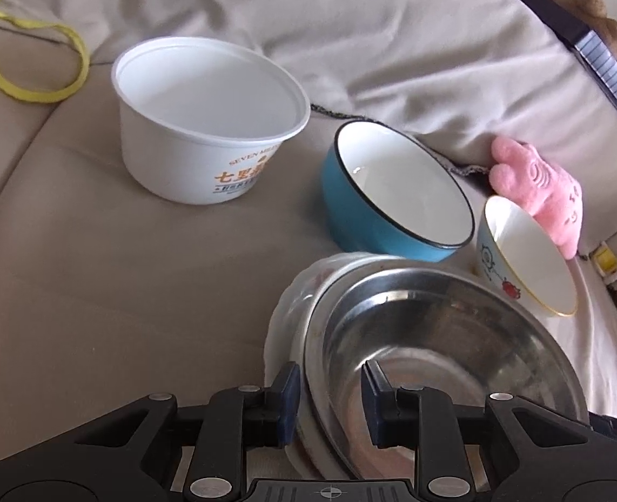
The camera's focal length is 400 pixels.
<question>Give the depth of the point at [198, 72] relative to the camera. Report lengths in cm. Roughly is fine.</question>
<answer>31 cm.</answer>
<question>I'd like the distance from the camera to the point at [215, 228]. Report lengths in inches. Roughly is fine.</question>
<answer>11 in.</answer>
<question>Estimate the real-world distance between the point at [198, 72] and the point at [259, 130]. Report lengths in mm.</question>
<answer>77 mm.</answer>
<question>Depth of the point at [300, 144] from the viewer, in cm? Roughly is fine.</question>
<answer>40 cm.</answer>
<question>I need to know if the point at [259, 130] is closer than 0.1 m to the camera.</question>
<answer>No.</answer>
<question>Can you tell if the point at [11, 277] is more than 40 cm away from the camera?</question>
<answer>No.</answer>
